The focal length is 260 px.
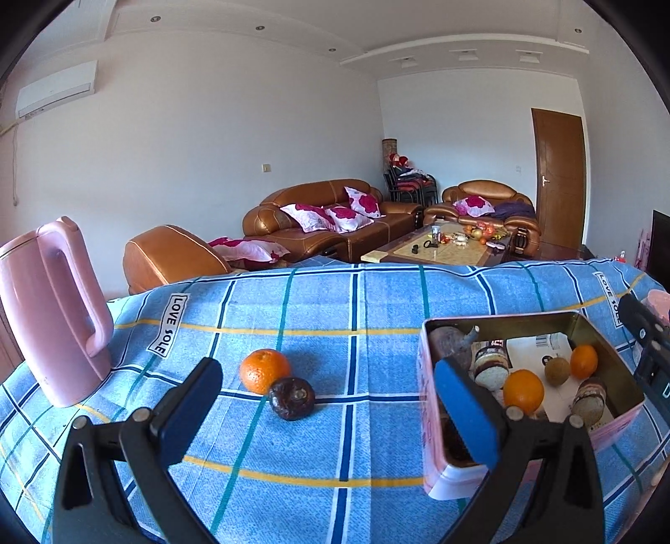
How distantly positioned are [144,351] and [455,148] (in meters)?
4.432

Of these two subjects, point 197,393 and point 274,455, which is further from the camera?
point 274,455

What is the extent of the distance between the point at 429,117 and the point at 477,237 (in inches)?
120.12

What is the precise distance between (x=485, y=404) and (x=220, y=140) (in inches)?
104.32

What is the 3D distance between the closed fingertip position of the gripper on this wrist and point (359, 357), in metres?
0.127

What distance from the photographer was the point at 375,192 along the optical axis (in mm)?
3486

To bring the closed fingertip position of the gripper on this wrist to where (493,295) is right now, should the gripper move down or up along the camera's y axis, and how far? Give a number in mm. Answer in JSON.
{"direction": "up", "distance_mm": 24}

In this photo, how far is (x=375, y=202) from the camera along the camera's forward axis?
3.058 m

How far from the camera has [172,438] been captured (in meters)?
0.060

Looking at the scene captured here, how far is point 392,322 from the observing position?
261 millimetres

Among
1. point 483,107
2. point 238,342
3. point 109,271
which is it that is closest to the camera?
point 238,342

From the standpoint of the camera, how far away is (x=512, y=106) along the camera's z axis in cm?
240.0

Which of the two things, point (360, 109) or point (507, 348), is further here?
point (360, 109)

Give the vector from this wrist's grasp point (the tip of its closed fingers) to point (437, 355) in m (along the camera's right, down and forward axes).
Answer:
(0.089, 0.021, 0.057)

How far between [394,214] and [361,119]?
1.791 m

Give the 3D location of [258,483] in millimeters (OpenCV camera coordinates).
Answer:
(-48, 137, 135)

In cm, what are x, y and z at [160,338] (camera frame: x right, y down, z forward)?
(-21.8, 6.9, 27.9)

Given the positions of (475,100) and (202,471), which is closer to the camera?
(202,471)

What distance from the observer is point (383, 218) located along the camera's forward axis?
9.375 ft

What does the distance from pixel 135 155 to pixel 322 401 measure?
2.340 meters

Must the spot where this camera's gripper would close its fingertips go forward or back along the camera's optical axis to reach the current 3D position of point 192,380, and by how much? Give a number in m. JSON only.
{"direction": "back", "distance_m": 0.047}

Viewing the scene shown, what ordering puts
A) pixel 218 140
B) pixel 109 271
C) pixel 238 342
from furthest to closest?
pixel 218 140, pixel 109 271, pixel 238 342

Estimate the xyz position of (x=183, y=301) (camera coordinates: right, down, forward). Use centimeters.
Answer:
(-19.5, 2.1, 30.7)

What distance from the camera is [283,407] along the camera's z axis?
0.596 feet

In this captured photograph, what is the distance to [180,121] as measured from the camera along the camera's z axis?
1663 millimetres

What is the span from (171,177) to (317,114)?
6.676ft

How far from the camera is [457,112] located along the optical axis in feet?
9.897
